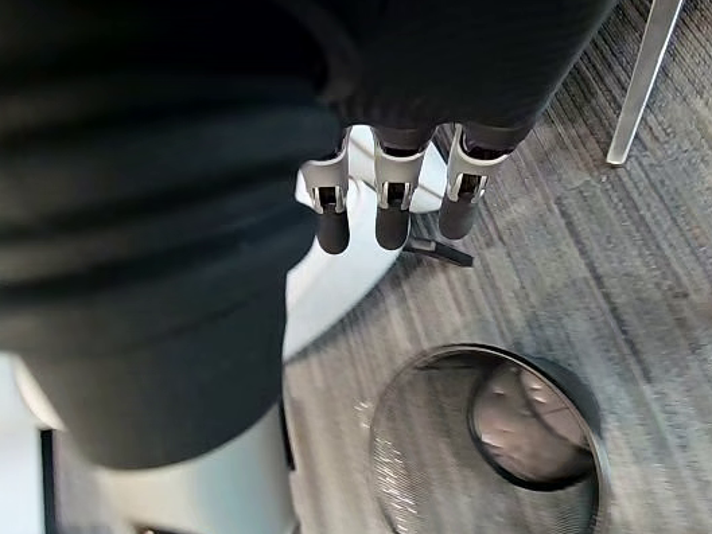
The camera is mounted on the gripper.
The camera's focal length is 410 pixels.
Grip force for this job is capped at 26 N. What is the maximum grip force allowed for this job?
26 N
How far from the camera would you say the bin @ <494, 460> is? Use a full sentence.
From the viewpoint of this photo, the bin @ <494, 460> is 0.547 metres away.
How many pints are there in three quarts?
Six pints
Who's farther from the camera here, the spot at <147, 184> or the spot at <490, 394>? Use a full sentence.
Between the spot at <147, 184> and the spot at <490, 394>, the object deeper in the scene is the spot at <490, 394>.
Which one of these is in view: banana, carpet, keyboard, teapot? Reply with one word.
Carpet
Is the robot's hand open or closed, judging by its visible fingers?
Open, fingers extended
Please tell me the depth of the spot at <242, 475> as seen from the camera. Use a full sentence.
The distance from the camera to the spot at <242, 475> is 0.068 metres.
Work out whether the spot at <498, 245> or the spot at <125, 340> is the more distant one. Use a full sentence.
In terms of distance to the camera, between the spot at <498, 245> and the spot at <125, 340> the larger belongs to the spot at <498, 245>.
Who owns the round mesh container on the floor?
The photo can't tell
